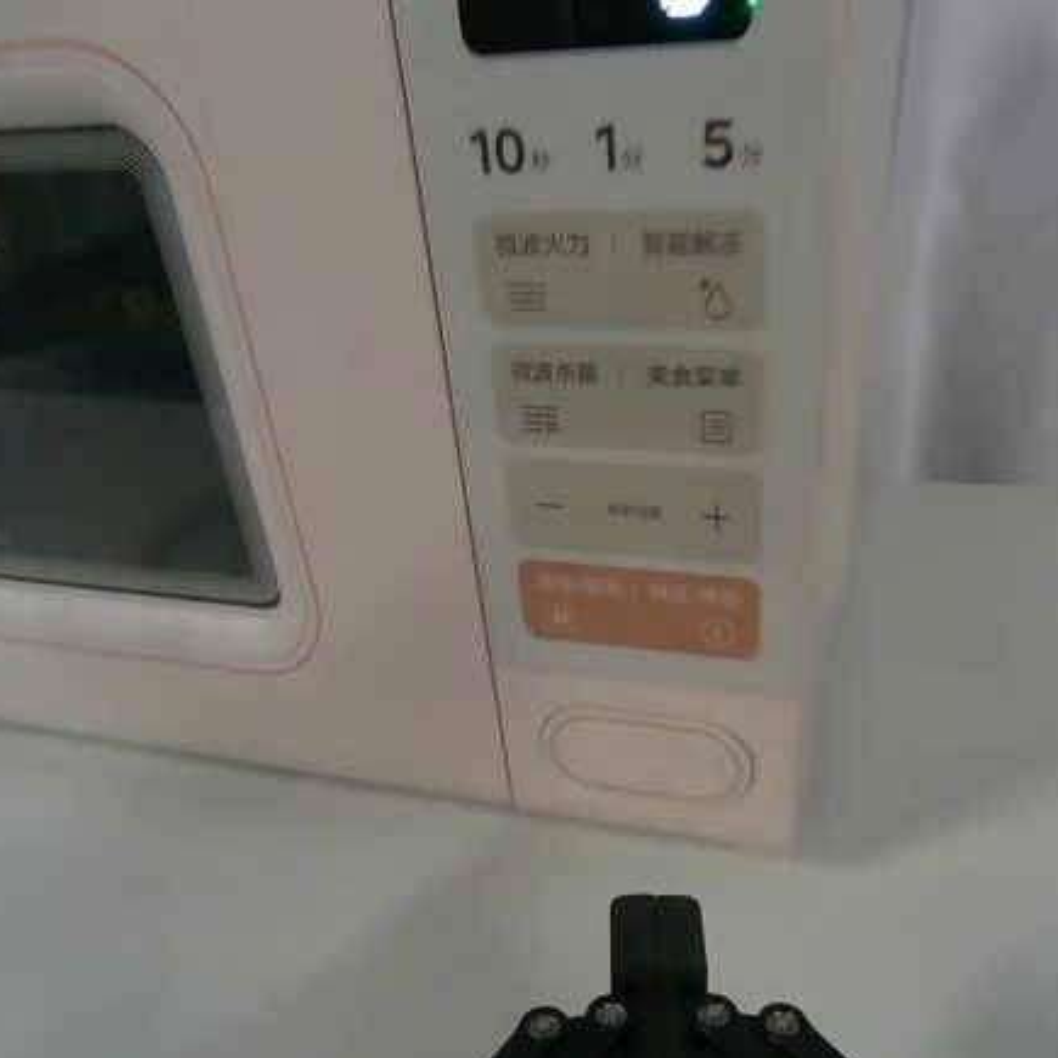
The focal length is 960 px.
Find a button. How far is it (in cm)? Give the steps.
Position in the image: (650, 757)
Opposite edges: (540, 737), (754, 773)
Apparent size = sqrt((754 - 540)**2 + (773 - 737)**2) = 217 px
Actual size ~ 5.8 cm
Depth = focal length * actual size / apparent size = 960 * 5.8 / 217 = 25.7 cm
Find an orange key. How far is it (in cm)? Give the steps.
Position in the image: (645, 611)
Opposite edges: (521, 597), (763, 621)
Apparent size = sqrt((763 - 521)**2 + (621 - 597)**2) = 243 px
Actual size ~ 6.0 cm
Depth = focal length * actual size / apparent size = 960 * 6.0 / 243 = 23.7 cm
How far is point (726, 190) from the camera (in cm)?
17.6
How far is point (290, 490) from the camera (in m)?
0.243
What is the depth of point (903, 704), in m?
0.335
